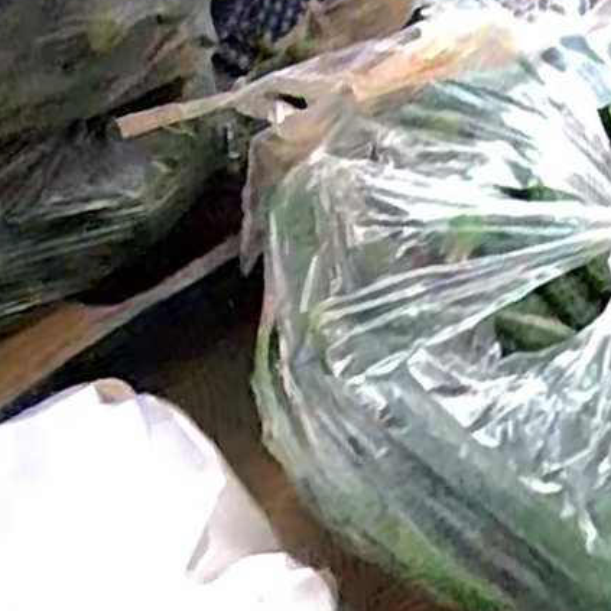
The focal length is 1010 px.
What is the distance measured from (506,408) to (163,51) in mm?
484

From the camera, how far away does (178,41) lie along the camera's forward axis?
88.7cm

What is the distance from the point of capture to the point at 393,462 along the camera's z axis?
587mm

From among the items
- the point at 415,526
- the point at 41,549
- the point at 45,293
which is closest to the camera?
the point at 415,526

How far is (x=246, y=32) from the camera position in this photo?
1530 mm

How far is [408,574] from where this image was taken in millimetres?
618

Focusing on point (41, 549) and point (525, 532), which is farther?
point (41, 549)

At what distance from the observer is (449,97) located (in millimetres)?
735

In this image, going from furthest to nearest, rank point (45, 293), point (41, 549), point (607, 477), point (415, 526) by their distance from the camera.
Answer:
point (45, 293) → point (41, 549) → point (415, 526) → point (607, 477)

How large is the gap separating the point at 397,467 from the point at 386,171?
0.651ft

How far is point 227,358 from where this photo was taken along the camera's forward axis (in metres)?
0.943

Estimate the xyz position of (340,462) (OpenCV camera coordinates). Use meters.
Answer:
(0.021, 0.093, 0.612)

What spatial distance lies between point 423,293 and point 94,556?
14.56 inches

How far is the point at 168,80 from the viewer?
935 millimetres

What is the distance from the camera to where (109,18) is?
2.512 ft

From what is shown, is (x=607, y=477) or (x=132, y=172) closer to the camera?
(x=607, y=477)

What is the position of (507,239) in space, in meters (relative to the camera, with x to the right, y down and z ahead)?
(0.124, -0.041, 0.617)

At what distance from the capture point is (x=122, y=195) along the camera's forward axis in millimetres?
894

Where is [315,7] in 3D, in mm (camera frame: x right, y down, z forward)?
(12, -348, 1164)

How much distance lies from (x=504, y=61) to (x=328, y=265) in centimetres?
22.9

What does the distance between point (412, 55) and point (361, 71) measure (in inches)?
1.80

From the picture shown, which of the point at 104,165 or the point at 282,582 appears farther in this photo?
the point at 104,165

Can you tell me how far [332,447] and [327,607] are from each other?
0.091 metres
